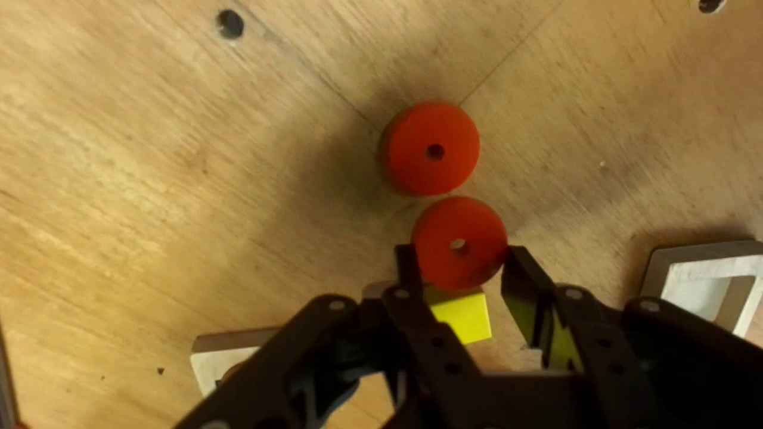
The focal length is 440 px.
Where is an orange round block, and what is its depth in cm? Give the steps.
Position in the image: (455, 217)
Opposite edges: (447, 198), (474, 287)
Size in pixels = √((474 − 447)² + (287 − 198)²) = 93 px
True size ≈ 3.6 cm
Distance = focal length × true size ÷ size in pixels = 440 × 3.6 ÷ 93 = 17.0 cm
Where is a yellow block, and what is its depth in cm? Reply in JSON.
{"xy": [468, 322], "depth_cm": 19.9}
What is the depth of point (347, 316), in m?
0.115
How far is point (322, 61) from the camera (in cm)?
15.9
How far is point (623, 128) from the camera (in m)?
0.180
